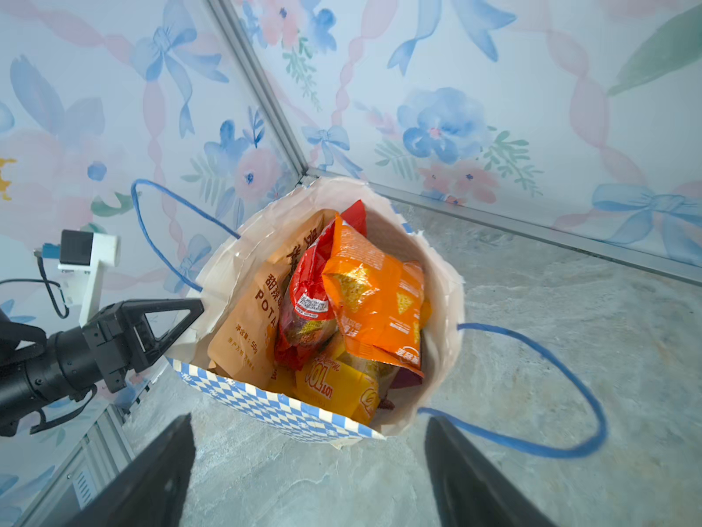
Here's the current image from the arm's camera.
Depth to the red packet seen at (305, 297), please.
~331 millimetres
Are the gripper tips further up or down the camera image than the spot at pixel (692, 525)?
up
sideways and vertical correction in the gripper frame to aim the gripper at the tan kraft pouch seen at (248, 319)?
73 millimetres left, then 104 millimetres down
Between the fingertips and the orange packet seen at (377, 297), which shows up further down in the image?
the fingertips
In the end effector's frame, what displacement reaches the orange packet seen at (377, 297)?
59 millimetres right, then 67 millimetres down, then 181 millimetres forward
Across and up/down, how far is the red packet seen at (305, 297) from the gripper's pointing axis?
13 millimetres left, then 91 millimetres down
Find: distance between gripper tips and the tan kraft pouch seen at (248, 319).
~234 millimetres
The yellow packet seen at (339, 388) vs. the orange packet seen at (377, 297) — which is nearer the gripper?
the orange packet
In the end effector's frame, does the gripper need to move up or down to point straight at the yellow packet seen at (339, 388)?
down
